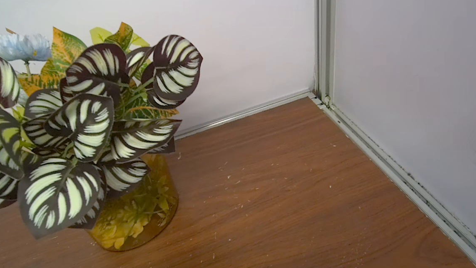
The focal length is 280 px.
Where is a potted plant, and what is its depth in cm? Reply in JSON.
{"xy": [57, 140], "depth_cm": 23.5}
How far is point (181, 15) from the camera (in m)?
0.507
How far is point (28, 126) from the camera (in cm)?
20.7
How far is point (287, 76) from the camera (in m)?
0.623
